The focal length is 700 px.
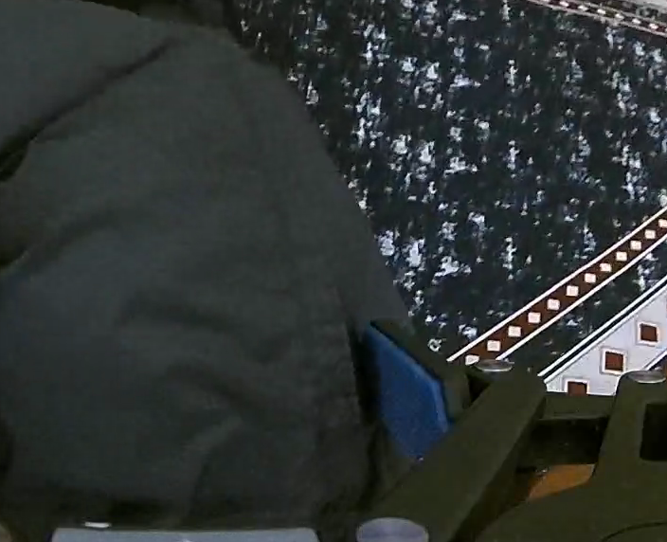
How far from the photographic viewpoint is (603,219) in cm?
26.8

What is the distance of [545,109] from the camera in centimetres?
29.1

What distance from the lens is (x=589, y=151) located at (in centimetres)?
28.3

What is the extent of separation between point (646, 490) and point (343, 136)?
22.0 cm

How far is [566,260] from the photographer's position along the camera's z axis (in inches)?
10.13

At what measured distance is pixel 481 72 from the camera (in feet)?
0.977

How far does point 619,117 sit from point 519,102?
0.050 metres

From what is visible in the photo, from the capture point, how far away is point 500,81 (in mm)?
296

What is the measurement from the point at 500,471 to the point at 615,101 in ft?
0.875

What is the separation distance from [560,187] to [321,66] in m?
0.112

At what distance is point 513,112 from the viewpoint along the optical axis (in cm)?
28.9

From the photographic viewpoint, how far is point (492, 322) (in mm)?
242

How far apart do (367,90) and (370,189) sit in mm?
50

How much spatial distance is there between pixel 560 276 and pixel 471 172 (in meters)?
0.054

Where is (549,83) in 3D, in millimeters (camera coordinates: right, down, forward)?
(100, -80, 299)

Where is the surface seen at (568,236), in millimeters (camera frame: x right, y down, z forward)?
(92, -11, 262)

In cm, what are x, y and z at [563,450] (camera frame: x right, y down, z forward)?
(3.2, 2.5, 9.1)

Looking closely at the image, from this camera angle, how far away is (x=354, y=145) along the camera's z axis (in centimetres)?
27.1
